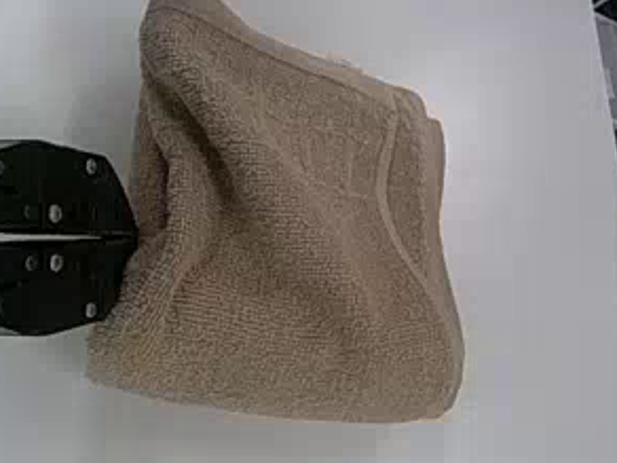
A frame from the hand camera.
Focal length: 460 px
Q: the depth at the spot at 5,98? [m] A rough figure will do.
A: The z-distance from the camera to the spot at 5,98 is 0.23 m.
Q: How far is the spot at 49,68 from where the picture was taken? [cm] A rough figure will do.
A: The distance between the lens and the spot at 49,68 is 24 cm.
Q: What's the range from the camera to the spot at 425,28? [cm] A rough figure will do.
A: Relative to the camera, the spot at 425,28 sits at a depth of 37 cm.
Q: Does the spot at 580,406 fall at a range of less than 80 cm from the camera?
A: yep
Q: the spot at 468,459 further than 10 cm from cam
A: yep
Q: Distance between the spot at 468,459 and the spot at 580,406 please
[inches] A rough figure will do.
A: Going straight from the spot at 468,459 to the spot at 580,406 covers 4 in.
